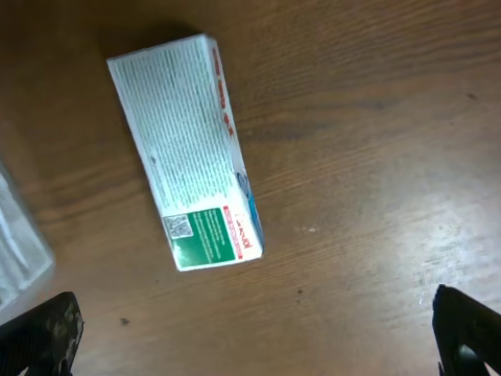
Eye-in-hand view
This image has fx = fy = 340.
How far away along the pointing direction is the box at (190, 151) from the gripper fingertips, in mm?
93 mm.

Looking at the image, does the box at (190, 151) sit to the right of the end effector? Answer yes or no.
No.

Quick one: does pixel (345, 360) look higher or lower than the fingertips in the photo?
Lower.

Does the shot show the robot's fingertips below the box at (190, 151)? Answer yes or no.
Yes.

